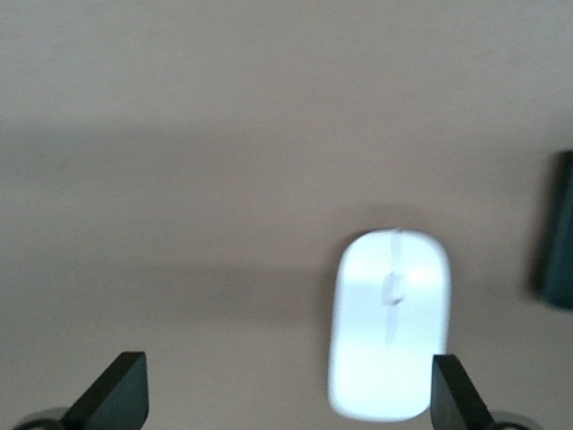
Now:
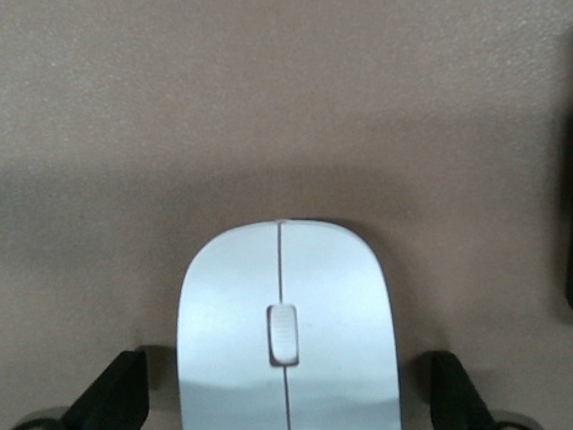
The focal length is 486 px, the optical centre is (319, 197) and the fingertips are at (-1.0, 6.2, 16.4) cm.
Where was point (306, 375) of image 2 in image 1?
[405, 308]
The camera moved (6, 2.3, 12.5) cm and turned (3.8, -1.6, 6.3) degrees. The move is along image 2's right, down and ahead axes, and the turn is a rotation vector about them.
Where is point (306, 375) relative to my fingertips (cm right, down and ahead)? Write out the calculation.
Same point in image 1: (405, 308)
Lens distortion: small
With the camera's turn undone = (405, 308) rotated by (-3.8, 1.6, -6.3) degrees = (434, 332)
Disparity in x = 434 - 306 = 128 px
Pixels from centre = 434 - 319 = 115 px
Depth = (focal length · move right - pixels from centre · move ahead) / disparity = (486 · 6 - 115 · 12.5) / 128 = (2916 - 1437.5) / 128 = 1478.5 / 128 = 11.6 cm
Right of the camera = (x - centre x) · depth / focal length = (306 - 319) · 11.6 / 486 = -0.3 cm
Down from the camera = (y - centre y) · depth / focal length = (375 - 197) · 11.6 / 486 = 4.2 cm
From the fingertips = (right, down, depth) - fingertips = (-0.3, 4.2, 11.6) - (-1.0, 6.2, 16.4) = (0.7, -2.0, -4.8) cm
Between the fingers? no
